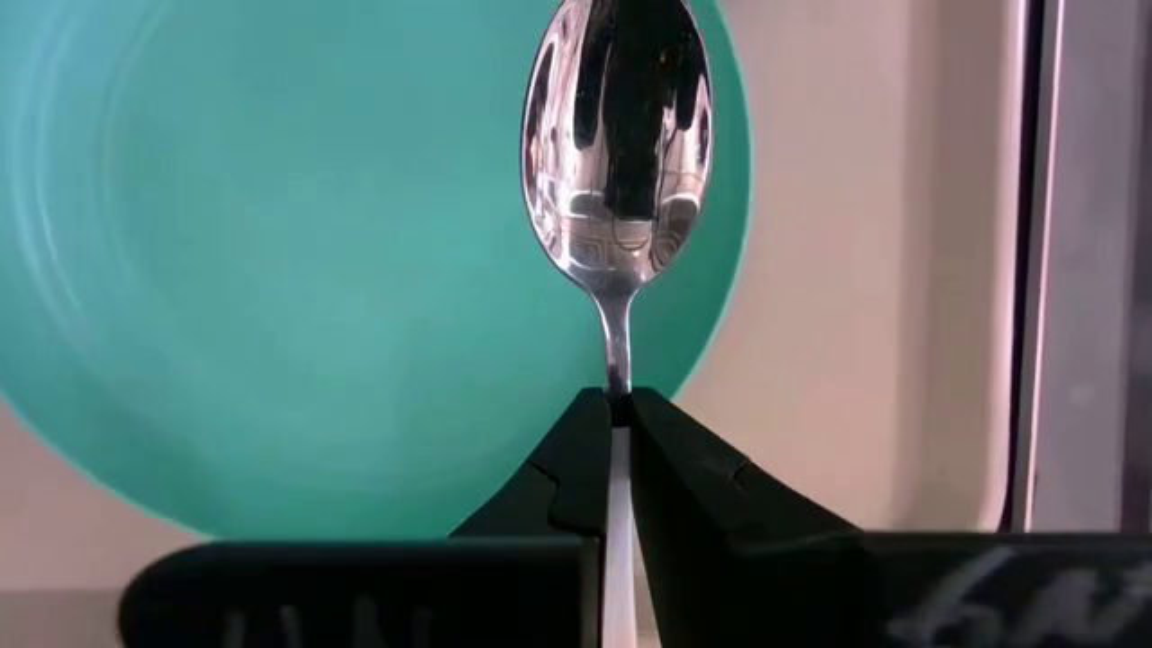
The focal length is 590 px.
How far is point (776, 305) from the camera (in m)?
0.230
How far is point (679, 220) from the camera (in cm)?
10.0
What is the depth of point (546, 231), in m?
0.100
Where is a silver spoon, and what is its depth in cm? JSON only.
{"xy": [618, 108], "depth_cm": 9.5}
